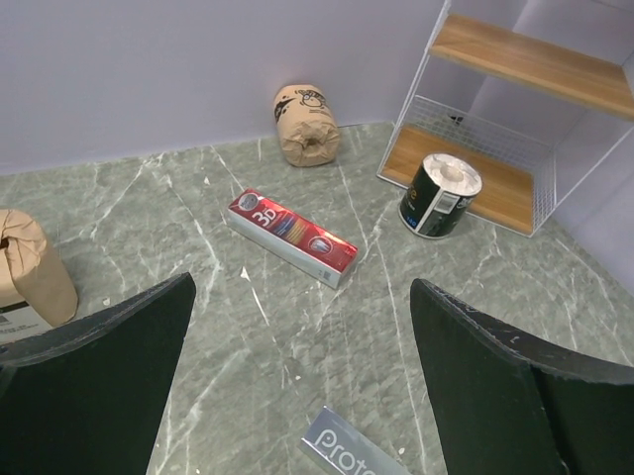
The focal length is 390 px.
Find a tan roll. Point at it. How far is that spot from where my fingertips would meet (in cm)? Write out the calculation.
Where the fingertips would meet: at (300, 286), depth ≈ 14.9 cm
Tan roll: at (307, 126), depth ≈ 63.4 cm
Ahead = object depth - fingertip depth = 63.4 - 14.9 = 48.5 cm
Right of the fingertips ≈ -0.7 cm
Down from the fingertips ≈ -20.4 cm
Distance = √(ahead² + right² + down²) = √(48.5² + (-0.7)² + (-20.4)²) = 52.6 cm
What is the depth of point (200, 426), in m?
0.415
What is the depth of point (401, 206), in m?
0.666
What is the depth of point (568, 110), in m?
0.720
